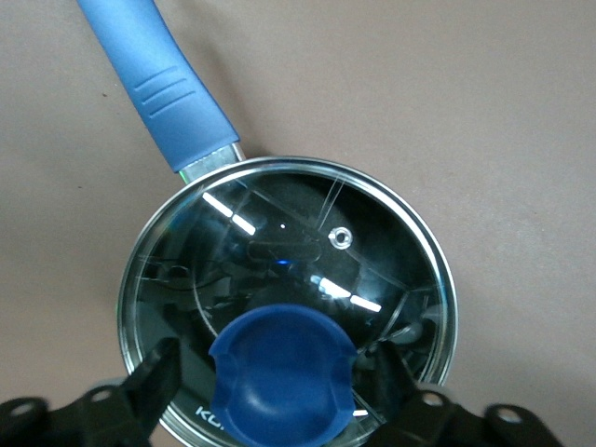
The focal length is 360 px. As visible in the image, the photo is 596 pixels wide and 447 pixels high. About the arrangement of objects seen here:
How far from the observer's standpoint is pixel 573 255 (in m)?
0.263

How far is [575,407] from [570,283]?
0.332 ft

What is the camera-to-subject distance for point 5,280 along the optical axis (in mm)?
266

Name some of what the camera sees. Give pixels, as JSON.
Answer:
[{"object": "glass lid", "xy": [278, 243]}]

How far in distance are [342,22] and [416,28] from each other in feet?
0.164

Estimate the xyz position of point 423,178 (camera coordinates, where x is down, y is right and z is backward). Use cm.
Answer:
(-3.5, 8.6, -25.4)

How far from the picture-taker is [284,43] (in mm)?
241

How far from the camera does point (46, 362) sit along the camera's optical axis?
0.275m

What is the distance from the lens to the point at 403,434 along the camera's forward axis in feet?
0.280

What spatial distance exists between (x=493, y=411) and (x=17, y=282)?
313 mm

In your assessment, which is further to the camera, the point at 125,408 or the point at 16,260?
the point at 16,260

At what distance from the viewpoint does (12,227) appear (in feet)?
0.853

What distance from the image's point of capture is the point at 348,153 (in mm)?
252

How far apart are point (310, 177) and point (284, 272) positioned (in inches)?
1.96

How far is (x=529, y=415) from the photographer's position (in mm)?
98

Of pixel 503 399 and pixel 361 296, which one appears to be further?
pixel 503 399

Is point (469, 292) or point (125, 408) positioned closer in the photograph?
point (125, 408)

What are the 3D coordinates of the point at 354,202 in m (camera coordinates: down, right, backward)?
(-0.012, 0.026, -0.174)
